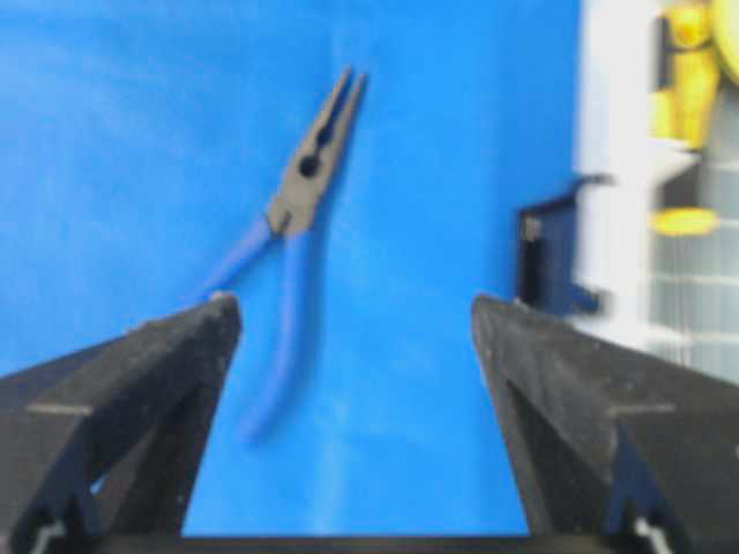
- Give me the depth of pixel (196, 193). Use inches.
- ~11.6 in
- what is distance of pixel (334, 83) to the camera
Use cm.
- ~29.8 cm
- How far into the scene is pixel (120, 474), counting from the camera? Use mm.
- ~121 mm
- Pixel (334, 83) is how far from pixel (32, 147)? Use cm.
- ~12.2 cm
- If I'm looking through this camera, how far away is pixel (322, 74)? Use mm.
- ~298 mm
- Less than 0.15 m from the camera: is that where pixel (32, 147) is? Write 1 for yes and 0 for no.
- 0
